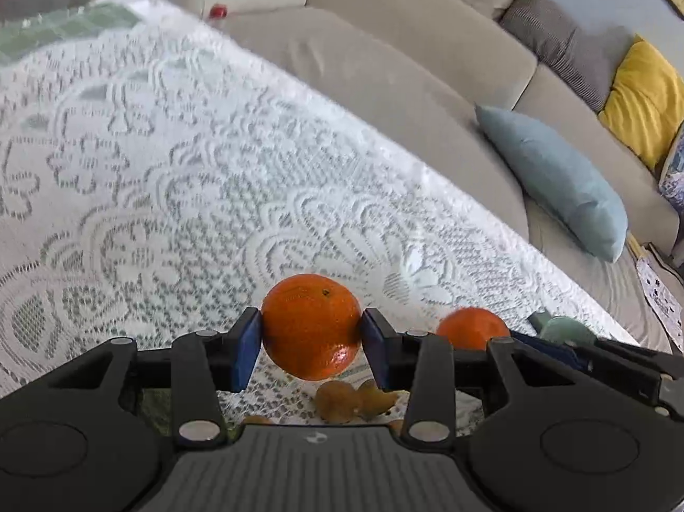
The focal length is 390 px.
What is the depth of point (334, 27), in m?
0.884
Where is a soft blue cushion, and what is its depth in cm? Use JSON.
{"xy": [556, 176], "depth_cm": 69.4}
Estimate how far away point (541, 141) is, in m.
0.725
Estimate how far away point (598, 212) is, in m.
0.645
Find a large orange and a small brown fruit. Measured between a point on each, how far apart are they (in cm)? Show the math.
Large orange: pixel (312, 315), depth: about 14.1 cm
Small brown fruit: pixel (335, 400), depth: about 21.1 cm
Gap in the image plane: about 7.0 cm
Depth gap = 21.1 - 14.1 = 7.0 cm
Straight-line distance = sqrt(gap in the image plane^2 + depth gap^2) = sqrt(7.0^2 + 7.0^2) = 9.9 cm
